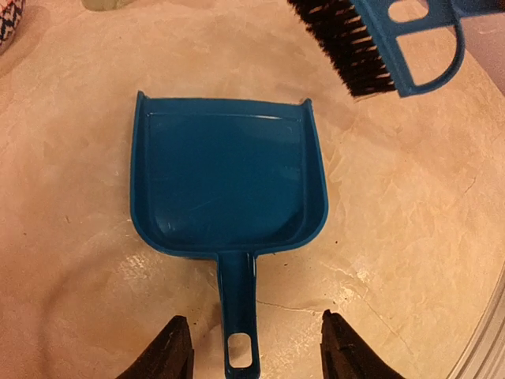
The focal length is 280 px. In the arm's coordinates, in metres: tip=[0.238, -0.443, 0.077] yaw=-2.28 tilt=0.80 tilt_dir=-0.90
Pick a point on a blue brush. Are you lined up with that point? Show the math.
Blue brush: pixel (357, 33)
Going straight down, the gripper lands at: (239, 314)
Error right in the picture: about 0.054 m
Error up in the picture: about 0.134 m
Picture right, in the arm's axes = (cos(yaw), sin(yaw)) = (cos(-2.28), sin(-2.28)) = (-0.651, -0.759)
Picture up, in the arm's axes = (-sin(yaw), cos(yaw)) = (0.759, -0.651)
Move = error right * picture right + error up * picture up = 0.054 * (-0.651, -0.759) + 0.134 * (0.759, -0.651) = (0.067, -0.128) m
Goal = tip + move = (0.238, -0.443) + (0.067, -0.128) = (0.305, -0.571) m
Length of the move = sqrt(0.067^2 + (-0.128)^2) = 0.144 m
Lined up (within 0.02 m)? 0.144 >= 0.02, so no
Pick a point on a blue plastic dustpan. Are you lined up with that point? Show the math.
Blue plastic dustpan: pixel (229, 187)
Going straight down, the gripper lands at: (239, 314)
Error right in the picture: about -0.003 m
Error up in the picture: about 0.076 m
Picture right, in the arm's axes = (cos(yaw), sin(yaw)) = (cos(-2.28), sin(-2.28)) = (-0.651, -0.759)
Picture up, in the arm's axes = (-sin(yaw), cos(yaw)) = (0.759, -0.651)
Move = error right * picture right + error up * picture up = -0.003 * (-0.651, -0.759) + 0.076 * (0.759, -0.651) = (0.060, -0.047) m
Goal = tip + move = (0.238, -0.443) + (0.060, -0.047) = (0.298, -0.490) m
Length of the move = sqrt(0.060^2 + (-0.047)^2) = 0.076 m
Lined up (within 0.02 m)? 0.076 >= 0.02, so no
